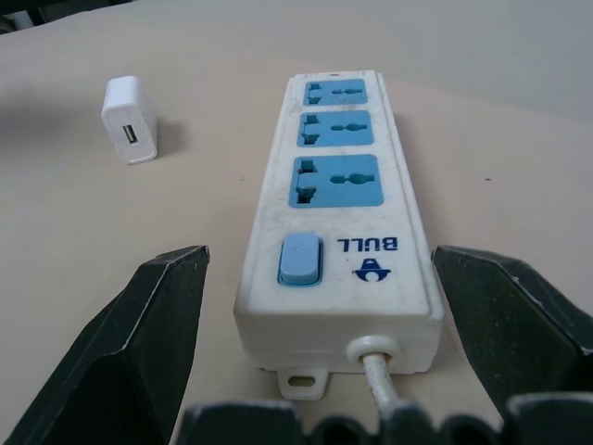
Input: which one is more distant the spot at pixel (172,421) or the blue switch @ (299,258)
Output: the blue switch @ (299,258)
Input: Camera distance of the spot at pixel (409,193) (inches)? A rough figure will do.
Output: 5 inches
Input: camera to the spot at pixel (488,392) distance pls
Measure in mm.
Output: 77 millimeters
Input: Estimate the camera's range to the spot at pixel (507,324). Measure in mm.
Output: 70 millimeters
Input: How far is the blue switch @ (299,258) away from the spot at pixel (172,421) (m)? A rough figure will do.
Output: 0.05 meters
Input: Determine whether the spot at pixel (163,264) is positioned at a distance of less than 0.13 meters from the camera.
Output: yes
